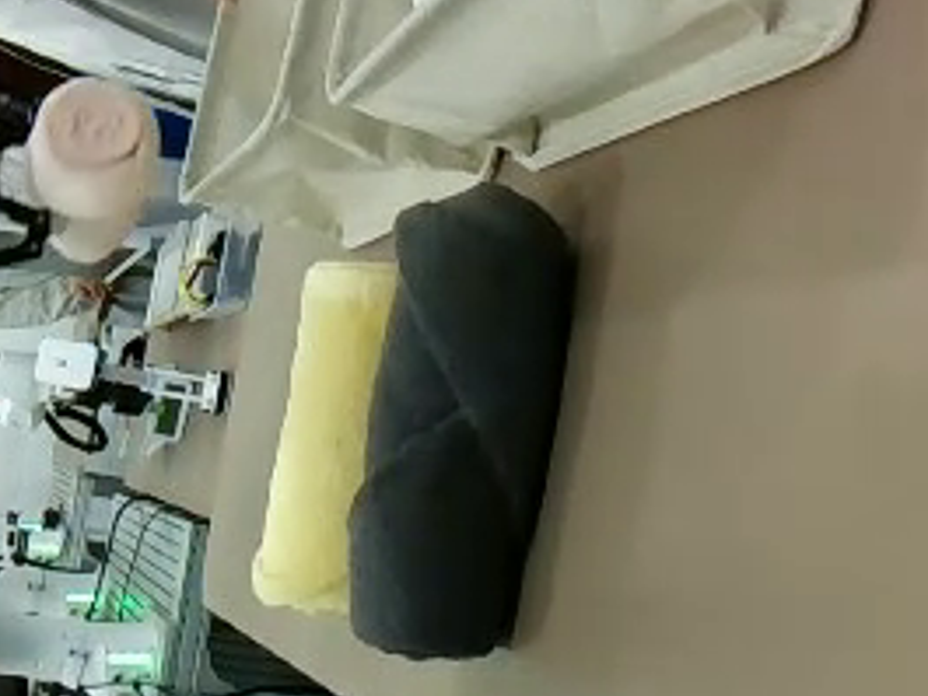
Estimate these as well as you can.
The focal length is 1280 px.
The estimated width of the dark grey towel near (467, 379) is 8cm.
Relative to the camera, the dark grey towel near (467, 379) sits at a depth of 56cm.
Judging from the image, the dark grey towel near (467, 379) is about 22cm long.
